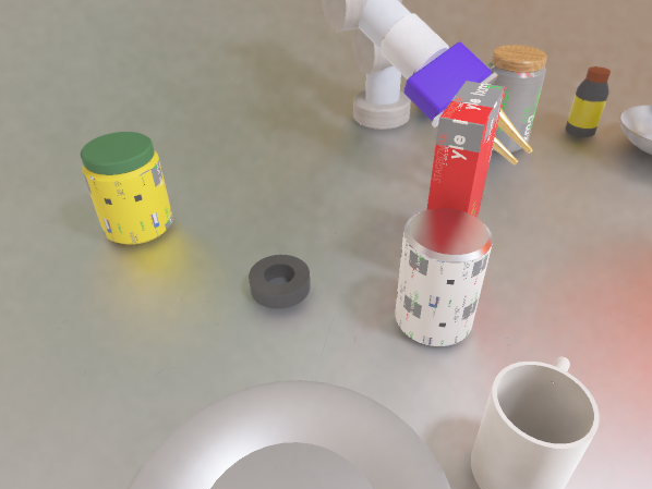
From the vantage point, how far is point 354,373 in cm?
46.1

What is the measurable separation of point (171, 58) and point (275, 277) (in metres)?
0.75

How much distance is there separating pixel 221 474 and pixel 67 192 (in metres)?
0.48

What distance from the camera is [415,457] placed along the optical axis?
1.259 ft

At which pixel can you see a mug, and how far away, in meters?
[543,417], 0.387 meters

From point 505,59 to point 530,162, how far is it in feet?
0.49

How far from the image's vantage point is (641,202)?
66.7cm

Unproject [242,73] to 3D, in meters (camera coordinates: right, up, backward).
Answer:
(-0.165, 0.339, -1.030)

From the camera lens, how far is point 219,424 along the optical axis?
408 mm

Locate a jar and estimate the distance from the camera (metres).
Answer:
[520, 87], 0.702 metres

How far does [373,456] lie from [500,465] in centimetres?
9.2

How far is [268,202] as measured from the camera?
674 mm

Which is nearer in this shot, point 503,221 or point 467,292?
point 467,292

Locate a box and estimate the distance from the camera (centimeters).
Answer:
(465, 147), 44.2 centimeters

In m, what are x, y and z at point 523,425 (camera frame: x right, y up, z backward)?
(0.153, -0.140, -0.403)

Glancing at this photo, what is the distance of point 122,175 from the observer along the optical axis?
549 mm

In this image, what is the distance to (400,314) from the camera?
0.49 m

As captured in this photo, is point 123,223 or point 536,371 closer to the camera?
point 536,371

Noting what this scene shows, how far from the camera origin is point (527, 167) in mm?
737

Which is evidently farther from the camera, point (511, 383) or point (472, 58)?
point (472, 58)
